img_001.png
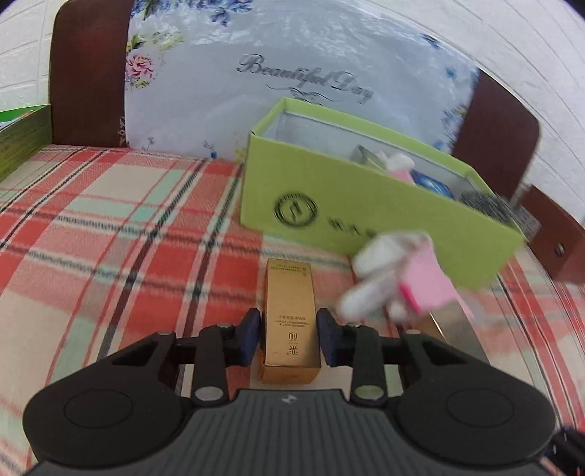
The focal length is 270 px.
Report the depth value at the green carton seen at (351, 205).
About 21.1 cm from the camera.

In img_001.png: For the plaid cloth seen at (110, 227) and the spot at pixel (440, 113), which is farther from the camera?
Farther: the spot at pixel (440, 113)

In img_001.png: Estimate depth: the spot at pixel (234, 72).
Looks like 28.1 cm.

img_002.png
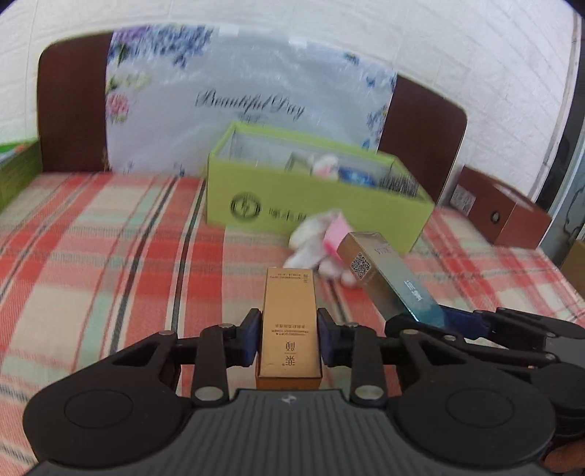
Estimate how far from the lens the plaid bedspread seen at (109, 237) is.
Roughly 26.7 cm from the viewpoint.

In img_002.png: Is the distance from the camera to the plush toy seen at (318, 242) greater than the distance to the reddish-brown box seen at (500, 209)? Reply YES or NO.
NO

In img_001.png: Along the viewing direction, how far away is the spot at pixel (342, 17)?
It's roughly 23.7 cm from the lens.

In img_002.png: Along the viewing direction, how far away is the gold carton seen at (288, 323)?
The depth is 12.8 cm.

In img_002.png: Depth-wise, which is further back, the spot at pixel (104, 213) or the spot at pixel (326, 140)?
I think the spot at pixel (326, 140).

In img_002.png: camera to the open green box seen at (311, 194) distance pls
Roughly 30.1 cm.

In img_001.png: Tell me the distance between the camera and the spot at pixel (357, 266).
It's about 21.1 cm away.

